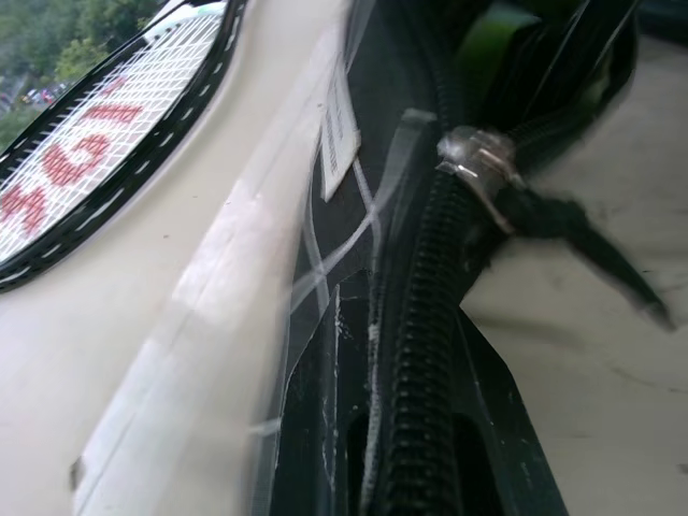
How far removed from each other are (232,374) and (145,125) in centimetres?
22.5

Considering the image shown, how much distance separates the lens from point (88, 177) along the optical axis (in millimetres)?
299

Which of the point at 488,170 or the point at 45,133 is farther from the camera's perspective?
the point at 45,133

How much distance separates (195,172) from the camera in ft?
0.862

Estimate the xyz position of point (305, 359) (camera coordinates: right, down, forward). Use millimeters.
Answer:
(-6, 16, 69)

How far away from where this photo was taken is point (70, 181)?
31.1cm

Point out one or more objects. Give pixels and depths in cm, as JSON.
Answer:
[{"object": "metal slider", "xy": [473, 161], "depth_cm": 6.4}]

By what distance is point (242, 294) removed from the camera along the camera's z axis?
0.186m

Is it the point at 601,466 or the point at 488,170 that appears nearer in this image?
the point at 488,170

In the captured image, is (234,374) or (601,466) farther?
(234,374)

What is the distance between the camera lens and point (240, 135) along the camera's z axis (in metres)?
0.262

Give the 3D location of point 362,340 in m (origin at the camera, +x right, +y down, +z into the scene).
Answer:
(0.003, 0.012, 0.065)

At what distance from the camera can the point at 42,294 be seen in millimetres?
258

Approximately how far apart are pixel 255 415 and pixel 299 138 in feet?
0.484

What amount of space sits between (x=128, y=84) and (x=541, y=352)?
1.291ft

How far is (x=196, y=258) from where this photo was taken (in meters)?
0.214

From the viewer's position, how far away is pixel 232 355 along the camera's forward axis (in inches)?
6.68

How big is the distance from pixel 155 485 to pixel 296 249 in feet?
0.343
